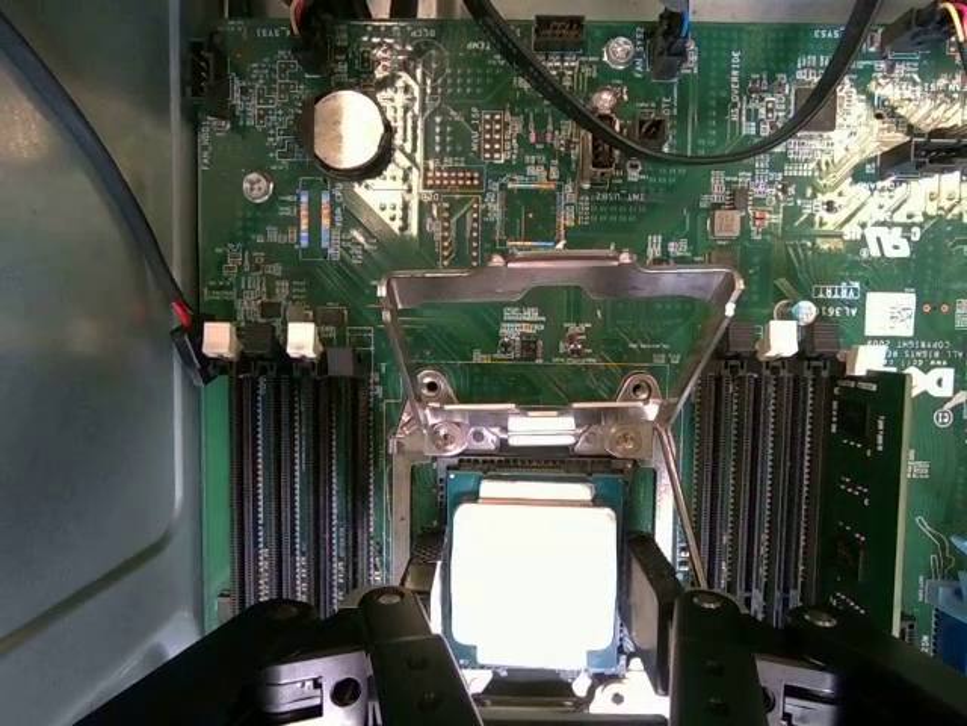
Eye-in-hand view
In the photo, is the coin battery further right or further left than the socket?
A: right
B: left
B
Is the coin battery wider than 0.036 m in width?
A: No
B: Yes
A
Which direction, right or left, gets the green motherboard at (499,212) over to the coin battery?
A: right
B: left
B
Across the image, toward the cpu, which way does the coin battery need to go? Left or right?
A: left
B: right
B
